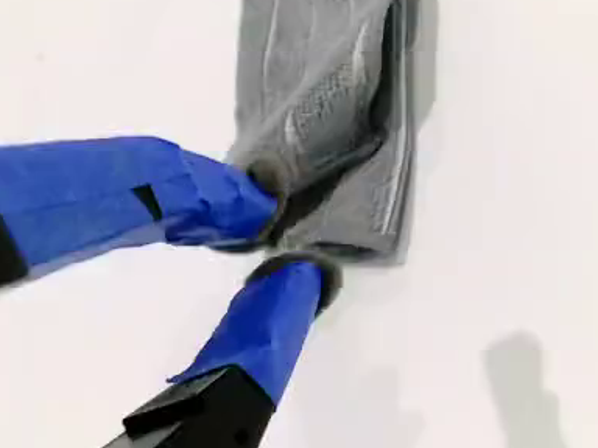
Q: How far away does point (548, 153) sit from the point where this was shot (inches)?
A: 7.3 inches
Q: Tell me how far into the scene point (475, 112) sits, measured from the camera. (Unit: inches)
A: 8.1 inches
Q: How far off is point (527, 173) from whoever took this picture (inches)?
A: 7.5 inches
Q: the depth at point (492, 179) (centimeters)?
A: 19.8 centimeters
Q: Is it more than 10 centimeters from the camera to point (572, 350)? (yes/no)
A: Yes
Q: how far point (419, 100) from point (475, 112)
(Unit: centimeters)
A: 2.2 centimeters
